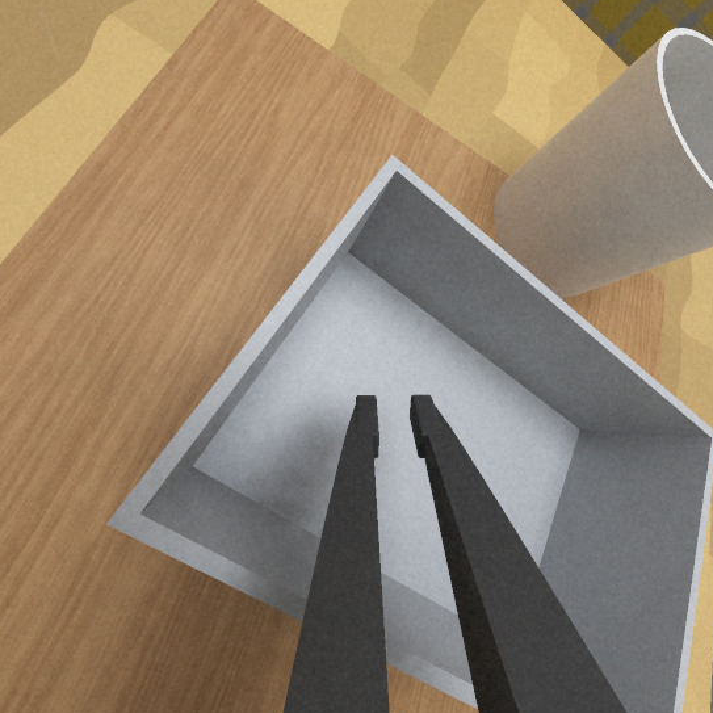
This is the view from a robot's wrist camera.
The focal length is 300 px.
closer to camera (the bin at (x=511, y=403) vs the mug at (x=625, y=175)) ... the mug
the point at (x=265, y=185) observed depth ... 0.13 m
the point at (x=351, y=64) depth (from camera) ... 0.16 m
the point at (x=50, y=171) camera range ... 0.11 m
